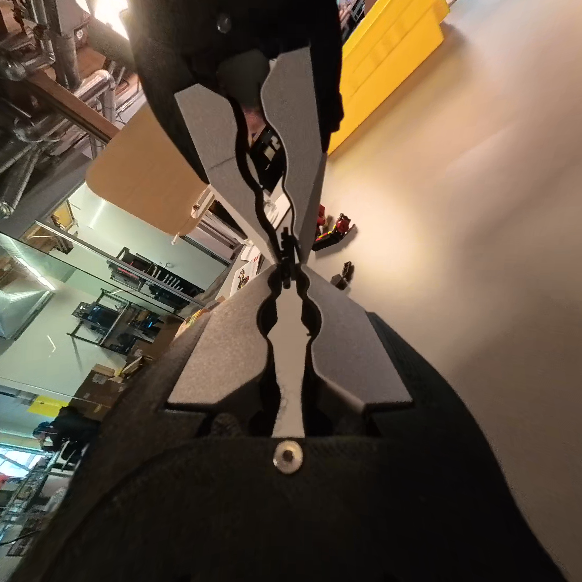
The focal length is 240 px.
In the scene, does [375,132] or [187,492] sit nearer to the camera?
[187,492]

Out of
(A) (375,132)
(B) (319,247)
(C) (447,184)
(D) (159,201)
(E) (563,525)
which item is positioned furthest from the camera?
(D) (159,201)

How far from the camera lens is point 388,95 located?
0.46m

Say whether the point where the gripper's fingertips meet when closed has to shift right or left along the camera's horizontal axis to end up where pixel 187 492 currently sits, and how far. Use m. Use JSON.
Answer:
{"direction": "left", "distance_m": 0.019}

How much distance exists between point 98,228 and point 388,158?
522.1 cm

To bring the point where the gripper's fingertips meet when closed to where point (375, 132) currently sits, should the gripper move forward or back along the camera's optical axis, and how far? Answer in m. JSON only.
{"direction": "forward", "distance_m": 0.267}

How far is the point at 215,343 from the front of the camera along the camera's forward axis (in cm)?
8.2

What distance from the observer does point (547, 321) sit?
0.384 ft

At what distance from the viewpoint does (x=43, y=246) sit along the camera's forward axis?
394.4 centimetres

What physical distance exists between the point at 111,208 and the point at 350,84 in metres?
4.67

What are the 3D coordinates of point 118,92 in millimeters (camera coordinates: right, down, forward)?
(-2719, -3115, 3839)

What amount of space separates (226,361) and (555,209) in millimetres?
196

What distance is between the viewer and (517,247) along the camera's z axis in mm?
144

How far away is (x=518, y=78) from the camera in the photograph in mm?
218

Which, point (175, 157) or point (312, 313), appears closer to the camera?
point (312, 313)

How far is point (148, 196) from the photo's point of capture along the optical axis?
521 mm

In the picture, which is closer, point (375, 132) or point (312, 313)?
point (312, 313)

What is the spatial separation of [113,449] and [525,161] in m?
0.27

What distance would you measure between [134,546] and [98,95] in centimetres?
438.7

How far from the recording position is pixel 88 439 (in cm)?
302.3

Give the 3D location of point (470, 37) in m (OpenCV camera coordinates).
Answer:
(0.244, -0.345, 0.332)

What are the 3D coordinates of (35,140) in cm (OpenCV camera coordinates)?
(-255.4, -150.2, 243.6)

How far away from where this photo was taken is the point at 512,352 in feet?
0.40

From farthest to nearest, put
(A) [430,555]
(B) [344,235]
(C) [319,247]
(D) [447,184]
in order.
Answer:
1. (C) [319,247]
2. (B) [344,235]
3. (D) [447,184]
4. (A) [430,555]

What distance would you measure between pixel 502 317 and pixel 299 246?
0.12 m

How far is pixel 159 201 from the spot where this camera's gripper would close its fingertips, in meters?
0.50

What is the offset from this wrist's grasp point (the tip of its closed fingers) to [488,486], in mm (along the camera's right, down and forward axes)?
(40, 55, -102)
